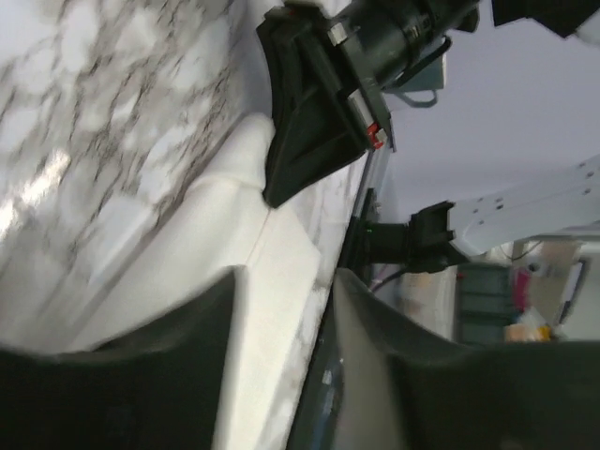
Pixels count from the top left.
(1) How far off is the point at (154, 388) from whoever took this picture? Use centimetres. Reply in plain English.
Solution: Roughly 4.3 cm from the viewpoint.
(2) Give the depth of the point at (197, 261) relative to the camera. Use centimetres. Reply in plain English.
Solution: Roughly 20.9 cm from the viewpoint.
(3) I wonder if the point at (308, 42) is further away from the camera than the point at (109, 278). Write 1 for yes and 0 for no.
Solution: 1
(4) In three-dimensional space, how far apart are the point at (154, 388) and the point at (22, 277)? Use centimetres. Reply in plain English.
Solution: Close to 11.7 cm.
(5) how far is the point at (567, 102) from the point at (419, 201) in real life
Use centimetres. Reply in plain English.
Solution: Looks like 33.3 cm.
(6) Compute the depth of the point at (22, 277) in camera coordinates. Use centimetres. Reply in plain English.
Solution: That's 12.7 cm.
(7) Taking depth into account, what's the distance between the point at (109, 278) and the point at (197, 261)? Use centimetres. Reply in plain English.
Solution: Approximately 5.5 cm.
(8) Report the depth value at the point at (567, 102). Use centimetres. Reply in plain English.
Solution: 62.0 cm from the camera.
